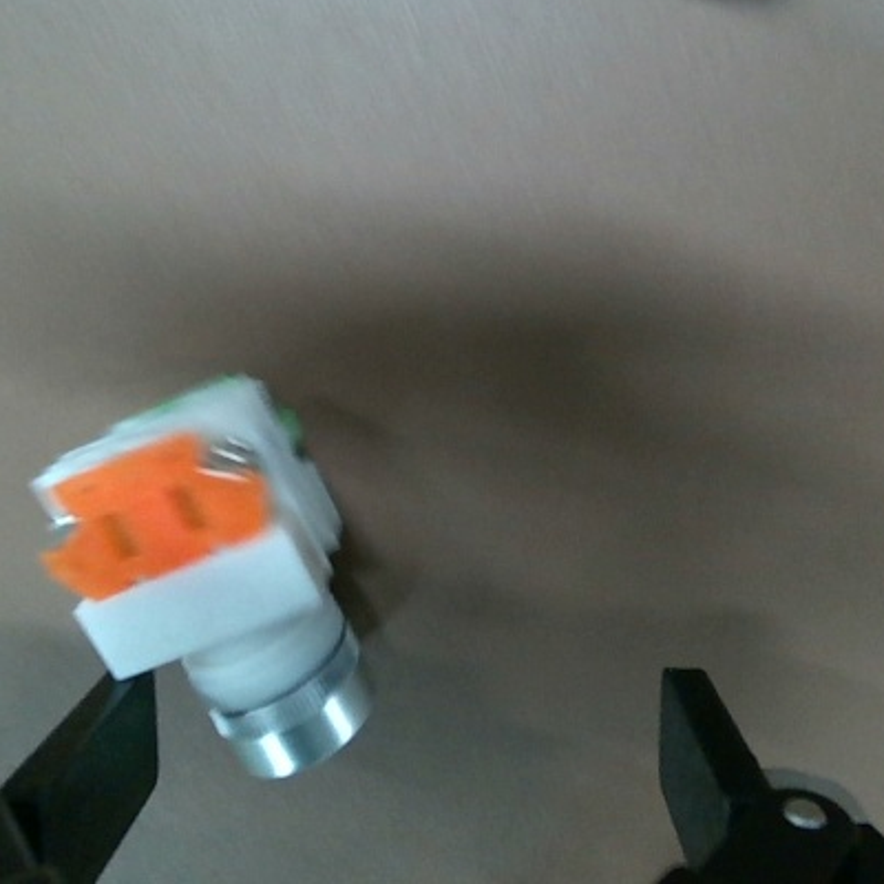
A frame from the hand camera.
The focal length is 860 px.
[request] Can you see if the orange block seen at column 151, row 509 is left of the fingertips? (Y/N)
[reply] Y
